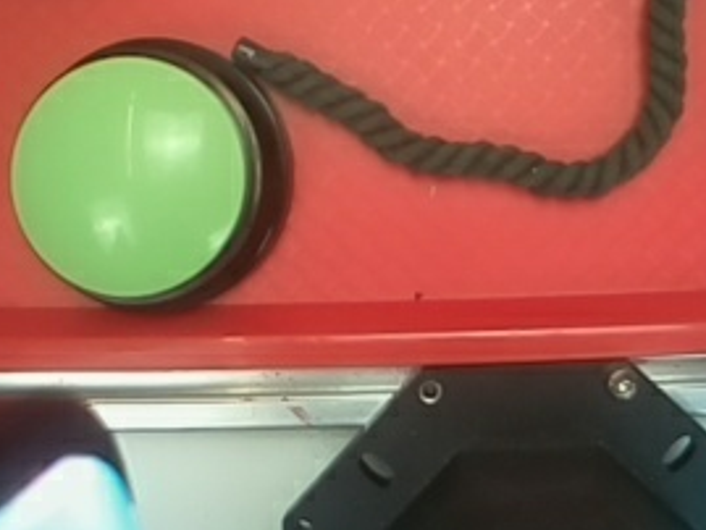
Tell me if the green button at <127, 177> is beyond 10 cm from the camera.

yes

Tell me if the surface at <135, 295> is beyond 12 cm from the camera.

yes

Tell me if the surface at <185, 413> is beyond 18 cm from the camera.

yes

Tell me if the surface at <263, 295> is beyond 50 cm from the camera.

no

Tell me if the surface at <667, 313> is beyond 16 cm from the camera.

yes

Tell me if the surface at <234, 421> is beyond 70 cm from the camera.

no

